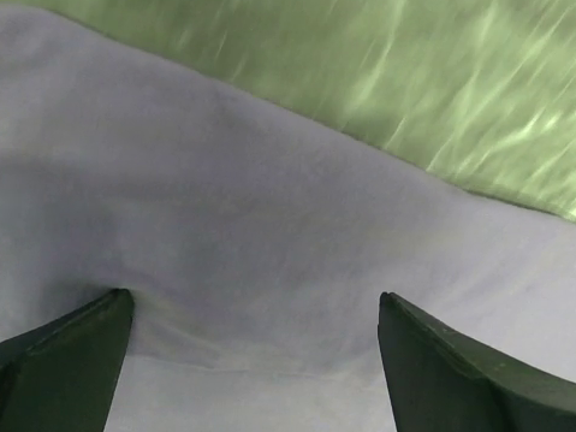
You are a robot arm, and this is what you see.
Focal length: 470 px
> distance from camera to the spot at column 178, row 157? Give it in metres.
About 0.135 metres.
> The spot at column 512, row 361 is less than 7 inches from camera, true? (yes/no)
Yes.
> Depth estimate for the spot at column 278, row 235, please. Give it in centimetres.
About 15.8 centimetres.
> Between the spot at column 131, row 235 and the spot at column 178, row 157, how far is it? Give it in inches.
About 1.1 inches.
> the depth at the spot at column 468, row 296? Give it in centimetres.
About 20.3 centimetres.
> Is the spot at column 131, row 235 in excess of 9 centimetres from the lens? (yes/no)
Yes.
